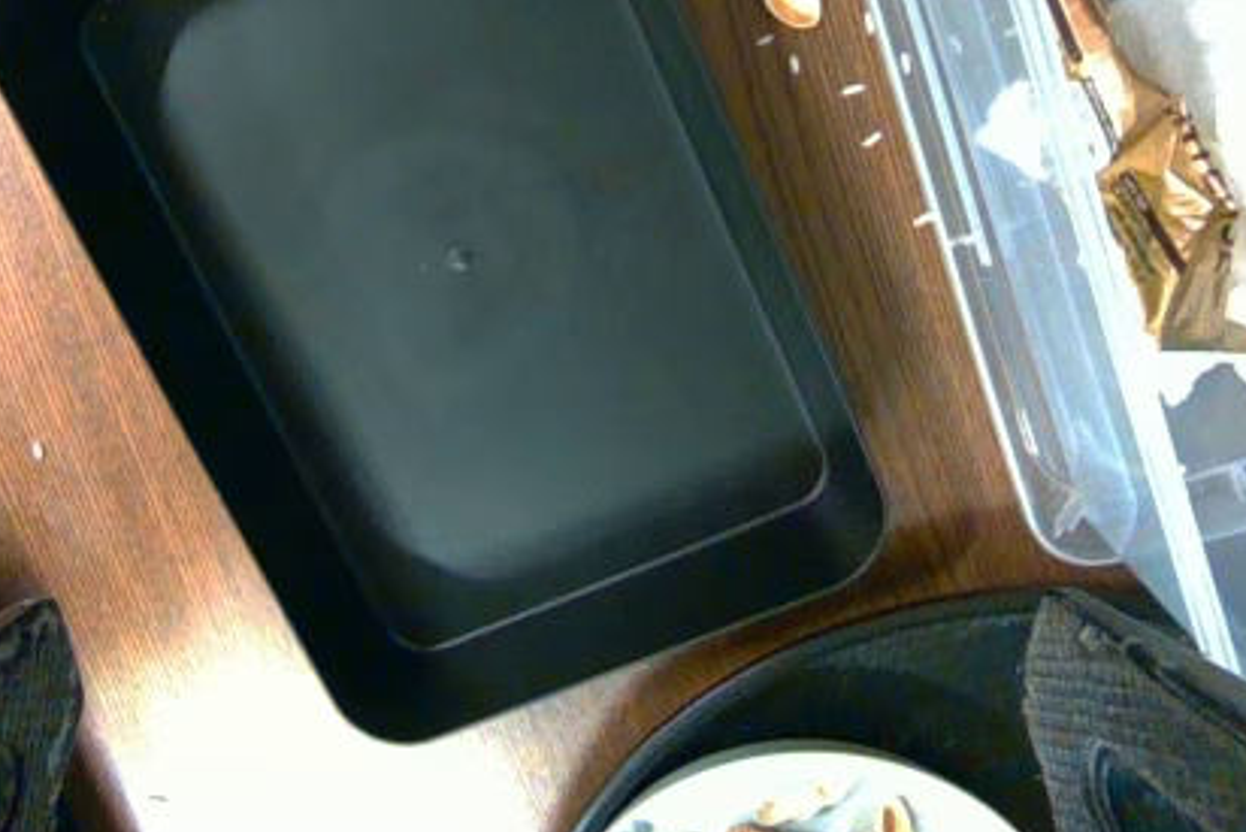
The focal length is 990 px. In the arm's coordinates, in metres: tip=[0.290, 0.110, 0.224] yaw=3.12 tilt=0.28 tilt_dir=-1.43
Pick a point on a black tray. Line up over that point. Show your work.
Black tray: at (346, 58)
Where the gripper would land: (588, 279)
Offset right in the picture ≈ -0.079 m
Offset up in the picture ≈ 0.070 m
Picture right, in the arm's axes = (cos(yaw), sin(yaw)) = (cos(3.12), sin(3.12)) = (-1.000, 0.022)
Picture up, in the arm's axes = (-sin(yaw), cos(yaw)) = (-0.022, -1.000)
Move = offset right * picture right + offset up * picture up = -0.079 * (-1.000, 0.022) + 0.070 * (-0.022, -1.000) = (0.077, -0.072) m
New position = tip + move = (0.290, 0.110) + (0.077, -0.072) = (0.367, 0.038) m
Distance to move = sqrt(0.077^2 + (-0.072)^2) = 0.105 m
Lined up before the move (within 0.02 m)? 0.105 >= 0.02, so no
